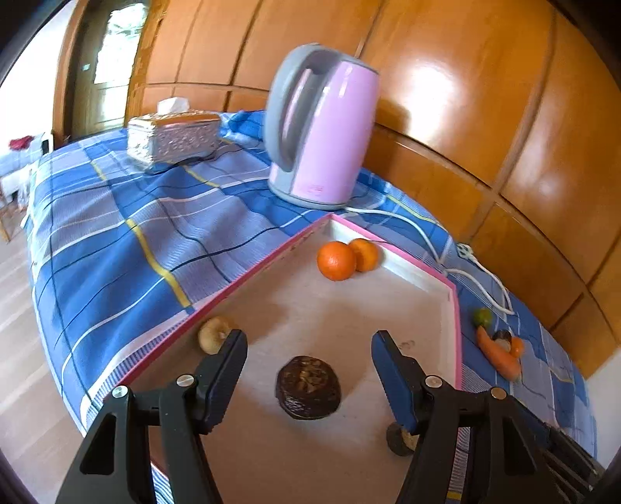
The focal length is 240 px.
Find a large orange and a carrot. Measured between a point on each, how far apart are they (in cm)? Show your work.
Large orange: at (335, 258), depth ≈ 22.6 cm
Carrot: at (499, 359), depth ≈ 21.8 cm
Gap across the image ≈ 25.4 cm
Depth gap = 22.6 - 21.8 = 0.8 cm
Total distance = sqrt(gap across the image^2 + depth gap^2) = sqrt(25.4^2 + 0.8^2) = 25.4 cm
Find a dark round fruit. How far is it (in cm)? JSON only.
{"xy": [307, 384], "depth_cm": 12.7}
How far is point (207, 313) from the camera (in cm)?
14.1
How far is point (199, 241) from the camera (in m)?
0.21
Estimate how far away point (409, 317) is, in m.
0.23
